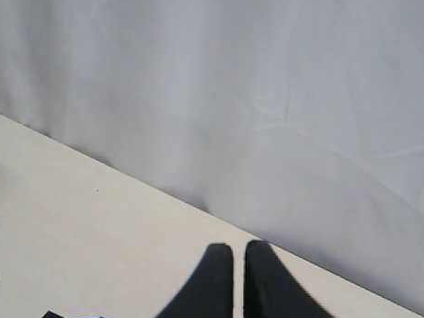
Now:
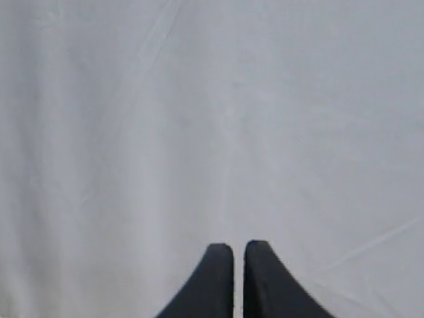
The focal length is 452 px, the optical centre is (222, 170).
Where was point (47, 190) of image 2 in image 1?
out of view
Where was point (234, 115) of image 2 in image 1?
out of view
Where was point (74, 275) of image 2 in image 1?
[84, 88]
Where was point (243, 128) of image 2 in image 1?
out of view
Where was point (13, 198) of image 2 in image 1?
out of view
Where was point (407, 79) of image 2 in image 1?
out of view
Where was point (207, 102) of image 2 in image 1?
out of view
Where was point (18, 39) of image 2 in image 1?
out of view
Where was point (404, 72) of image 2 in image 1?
out of view
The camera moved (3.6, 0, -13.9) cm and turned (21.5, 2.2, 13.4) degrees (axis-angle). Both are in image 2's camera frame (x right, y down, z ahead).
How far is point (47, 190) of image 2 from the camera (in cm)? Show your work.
Match in image 1: out of view, so can't triangulate
Depth by eye ≈ 77.2 cm
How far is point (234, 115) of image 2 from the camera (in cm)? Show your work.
Match in image 1: out of view, so can't triangulate
Depth by eye ≈ 67.1 cm
